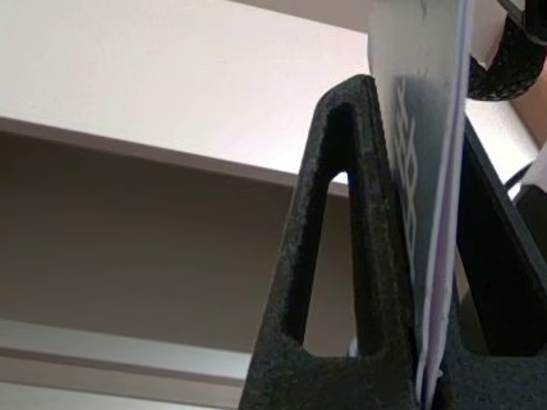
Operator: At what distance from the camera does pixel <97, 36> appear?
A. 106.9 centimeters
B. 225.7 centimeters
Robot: A
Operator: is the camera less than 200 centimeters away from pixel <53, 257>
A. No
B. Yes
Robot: B
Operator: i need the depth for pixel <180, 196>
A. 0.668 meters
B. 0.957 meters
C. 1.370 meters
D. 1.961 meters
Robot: C
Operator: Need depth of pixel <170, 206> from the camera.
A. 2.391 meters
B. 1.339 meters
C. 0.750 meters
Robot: B
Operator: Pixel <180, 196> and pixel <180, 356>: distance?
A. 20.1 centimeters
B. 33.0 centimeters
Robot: B
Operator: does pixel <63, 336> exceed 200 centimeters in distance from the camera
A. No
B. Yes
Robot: A
